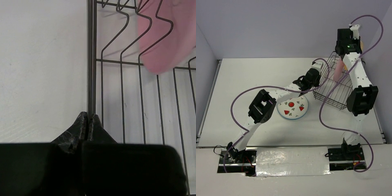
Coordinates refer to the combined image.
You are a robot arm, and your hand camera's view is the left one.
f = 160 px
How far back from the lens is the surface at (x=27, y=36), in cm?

I'd estimate 24.9 centimeters.

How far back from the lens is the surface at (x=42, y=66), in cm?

I'd estimate 24.2 centimeters.

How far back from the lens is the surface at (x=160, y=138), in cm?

I'd estimate 24.7 centimeters.

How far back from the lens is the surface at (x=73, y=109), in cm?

I'd estimate 23.4 centimeters.

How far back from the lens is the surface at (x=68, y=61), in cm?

I'd estimate 25.1 centimeters.

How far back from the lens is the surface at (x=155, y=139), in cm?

I'd estimate 24.4 centimeters.

